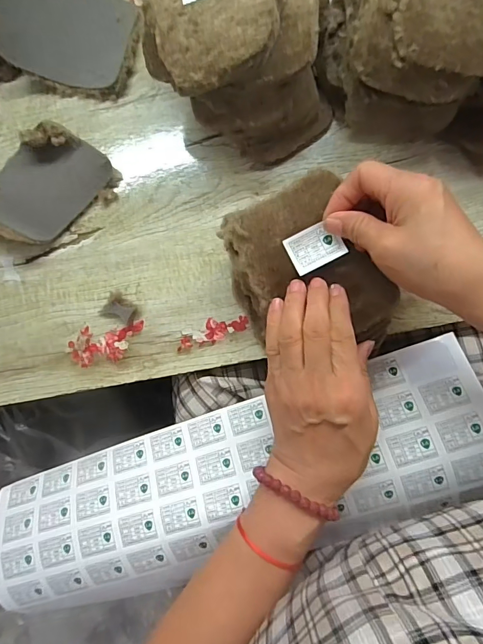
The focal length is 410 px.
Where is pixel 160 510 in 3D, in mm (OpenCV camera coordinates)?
(-70, 161, 355)

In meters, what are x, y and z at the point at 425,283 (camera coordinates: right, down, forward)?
(0.111, -0.024, 0.248)

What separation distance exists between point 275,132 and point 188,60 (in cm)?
9.5

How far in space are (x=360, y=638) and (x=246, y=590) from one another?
11.7 centimetres

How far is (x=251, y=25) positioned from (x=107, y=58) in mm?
194

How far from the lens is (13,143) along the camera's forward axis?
0.401m

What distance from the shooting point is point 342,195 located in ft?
0.939

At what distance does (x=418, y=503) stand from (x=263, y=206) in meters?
0.267

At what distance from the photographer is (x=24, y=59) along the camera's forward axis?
14.64 inches

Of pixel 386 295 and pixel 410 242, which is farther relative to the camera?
pixel 386 295

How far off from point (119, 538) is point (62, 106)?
413mm

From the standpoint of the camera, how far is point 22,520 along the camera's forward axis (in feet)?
1.271

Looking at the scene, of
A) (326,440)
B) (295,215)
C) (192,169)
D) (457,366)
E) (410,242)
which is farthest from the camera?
(192,169)

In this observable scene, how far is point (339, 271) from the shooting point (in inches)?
12.30

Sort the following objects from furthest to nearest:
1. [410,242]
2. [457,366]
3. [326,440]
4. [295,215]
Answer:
[457,366] → [295,215] → [326,440] → [410,242]

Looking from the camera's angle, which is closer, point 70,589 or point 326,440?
point 326,440

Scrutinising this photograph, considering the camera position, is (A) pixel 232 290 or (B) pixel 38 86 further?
(B) pixel 38 86

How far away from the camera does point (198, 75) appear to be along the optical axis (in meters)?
0.287

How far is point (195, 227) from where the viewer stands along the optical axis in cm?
37.3

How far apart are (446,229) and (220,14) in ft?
0.716

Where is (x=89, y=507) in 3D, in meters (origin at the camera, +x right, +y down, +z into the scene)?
(-0.137, 0.167, 0.371)

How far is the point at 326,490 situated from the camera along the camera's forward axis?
0.951ft

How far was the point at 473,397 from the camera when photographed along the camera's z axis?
33.1 centimetres
